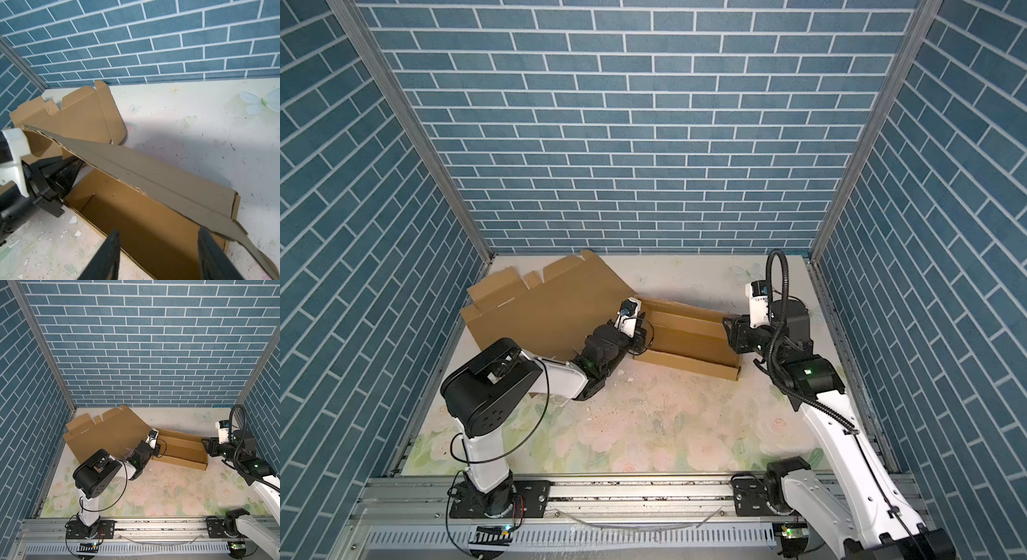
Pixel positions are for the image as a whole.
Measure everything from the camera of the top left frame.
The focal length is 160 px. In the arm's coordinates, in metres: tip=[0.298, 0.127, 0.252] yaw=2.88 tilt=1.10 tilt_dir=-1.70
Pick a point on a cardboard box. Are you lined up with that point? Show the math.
Cardboard box: at (137, 218)
Spot straight below the gripper: (189, 256)
Offset right in the picture ≈ -0.098 m
Offset up in the picture ≈ 0.064 m
Picture right, in the arm's axes = (cos(yaw), sin(yaw)) = (cos(2.88), sin(2.88)) = (-0.966, 0.259)
Picture up, in the arm's axes = (-sin(yaw), cos(yaw)) = (-0.259, -0.966)
Move = offset right * picture right + offset up * picture up = -0.098 * (-0.966, 0.259) + 0.064 * (-0.259, -0.966) = (0.078, -0.087) m
Goal = tip + move = (0.298, 0.127) + (0.078, -0.087) = (0.376, 0.040) m
Distance to move = sqrt(0.078^2 + (-0.087)^2) = 0.117 m
Lined up (within 0.02 m)? 0.117 >= 0.02, so no
